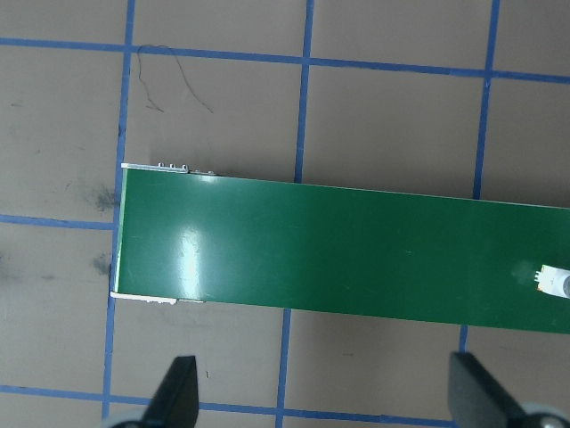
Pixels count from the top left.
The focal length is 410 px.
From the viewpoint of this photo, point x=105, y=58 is 55.4 cm away.
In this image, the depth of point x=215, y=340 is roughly 56.2 cm.
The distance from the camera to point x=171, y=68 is 55.4 cm.
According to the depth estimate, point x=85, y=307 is 56.2 cm from the camera.
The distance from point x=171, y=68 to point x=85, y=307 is 34.5 cm.
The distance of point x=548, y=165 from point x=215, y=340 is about 50.8 cm.
